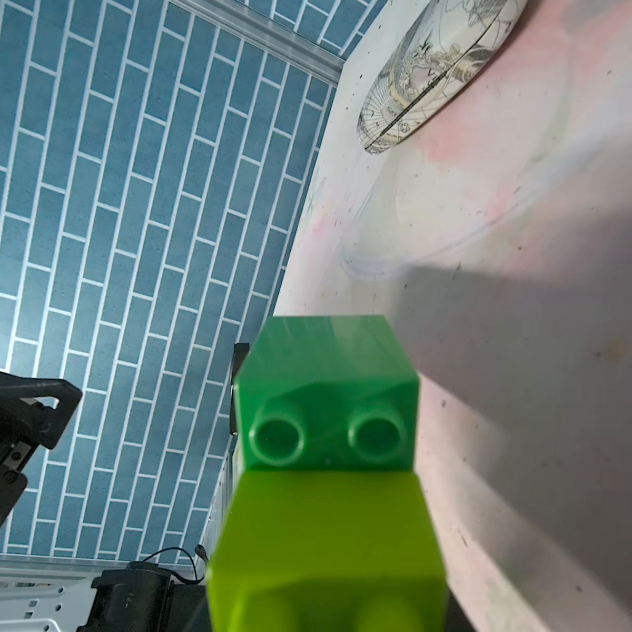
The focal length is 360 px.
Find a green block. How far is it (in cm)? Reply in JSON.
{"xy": [289, 586], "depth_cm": 5.1}
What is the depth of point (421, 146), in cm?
25.6
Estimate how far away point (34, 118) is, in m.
0.58
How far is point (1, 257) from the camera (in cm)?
60.9
